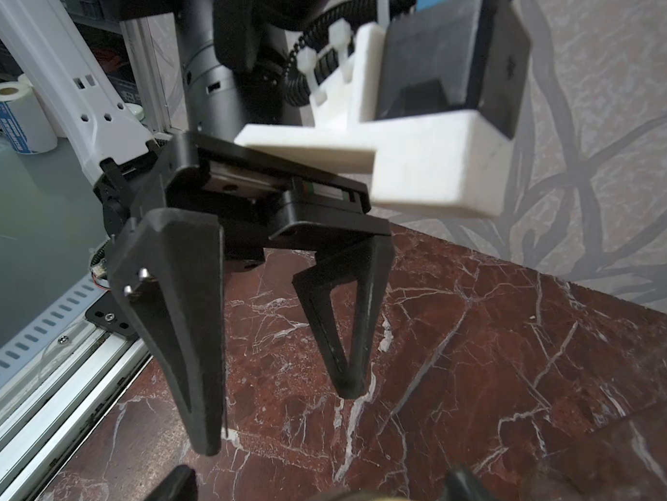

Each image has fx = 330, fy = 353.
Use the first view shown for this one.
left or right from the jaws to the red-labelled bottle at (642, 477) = Right
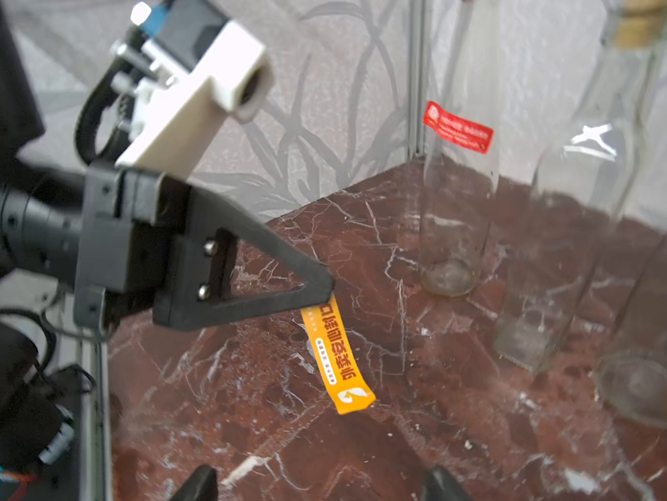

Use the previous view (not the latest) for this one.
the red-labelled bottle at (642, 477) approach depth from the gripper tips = 7.3 centimeters
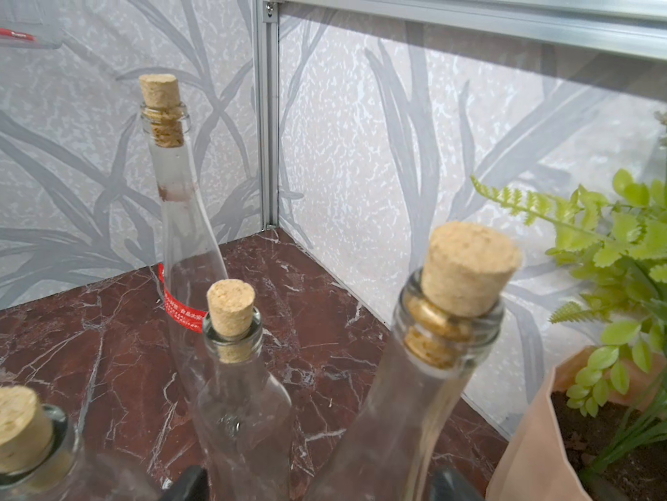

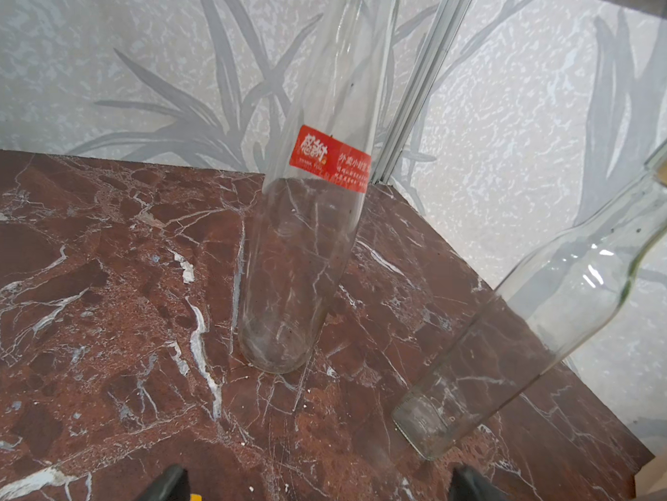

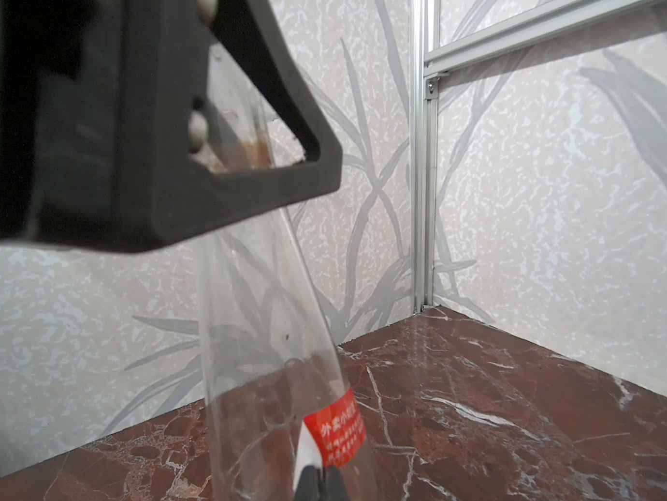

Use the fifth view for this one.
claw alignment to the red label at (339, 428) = 0.5 centimeters right and 1.1 centimeters up
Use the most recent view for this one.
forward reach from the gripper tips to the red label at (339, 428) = 0.8 centimeters
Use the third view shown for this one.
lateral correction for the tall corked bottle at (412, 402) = 3.1 centimeters right
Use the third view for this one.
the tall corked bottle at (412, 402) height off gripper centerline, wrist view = 0.7 centimeters up
